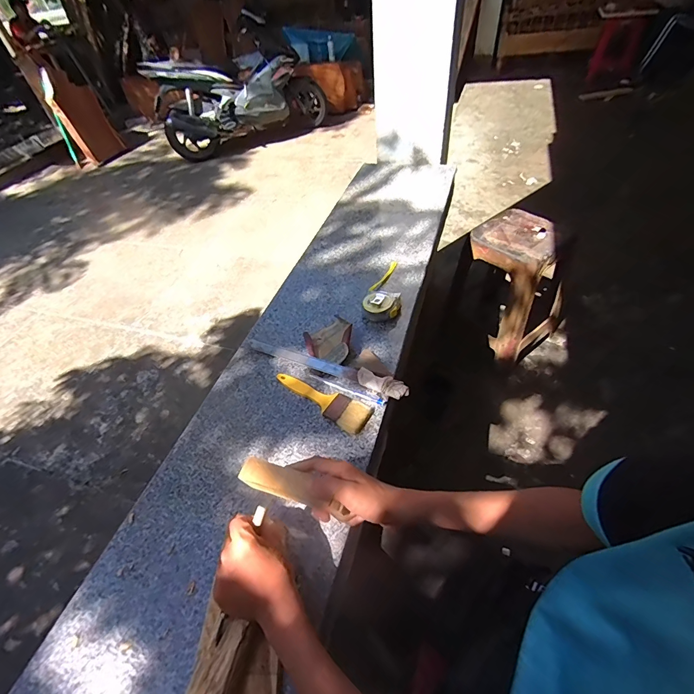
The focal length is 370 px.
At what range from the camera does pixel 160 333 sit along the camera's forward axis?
1.948 meters

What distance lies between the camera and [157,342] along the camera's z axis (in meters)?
1.905

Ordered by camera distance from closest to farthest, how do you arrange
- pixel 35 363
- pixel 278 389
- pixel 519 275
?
1. pixel 278 389
2. pixel 519 275
3. pixel 35 363

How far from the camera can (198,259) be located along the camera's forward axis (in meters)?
2.394

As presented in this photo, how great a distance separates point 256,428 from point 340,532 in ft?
0.669

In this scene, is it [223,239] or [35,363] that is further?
[223,239]

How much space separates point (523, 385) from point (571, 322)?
1.239ft

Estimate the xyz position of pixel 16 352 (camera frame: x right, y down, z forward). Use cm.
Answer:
(-172.3, 2.8, 190.8)

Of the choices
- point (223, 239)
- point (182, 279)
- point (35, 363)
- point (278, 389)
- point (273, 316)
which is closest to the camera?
point (278, 389)

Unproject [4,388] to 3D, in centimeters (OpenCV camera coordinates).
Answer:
(-165.8, 20.1, 176.9)

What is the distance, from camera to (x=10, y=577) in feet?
3.968

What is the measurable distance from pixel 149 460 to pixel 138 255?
5.052 feet

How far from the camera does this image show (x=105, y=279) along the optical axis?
2.311m

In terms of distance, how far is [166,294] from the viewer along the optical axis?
2169 millimetres

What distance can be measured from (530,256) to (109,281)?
7.777ft

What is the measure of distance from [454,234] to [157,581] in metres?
1.930

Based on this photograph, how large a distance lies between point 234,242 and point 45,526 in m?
1.806

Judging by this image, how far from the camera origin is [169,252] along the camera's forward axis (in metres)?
2.450

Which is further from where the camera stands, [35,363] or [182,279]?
[182,279]

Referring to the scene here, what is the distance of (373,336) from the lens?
673 millimetres

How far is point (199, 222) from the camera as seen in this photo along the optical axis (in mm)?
2651

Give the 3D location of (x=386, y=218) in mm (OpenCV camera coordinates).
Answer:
(102, -334, 951)

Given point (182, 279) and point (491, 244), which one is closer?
point (491, 244)
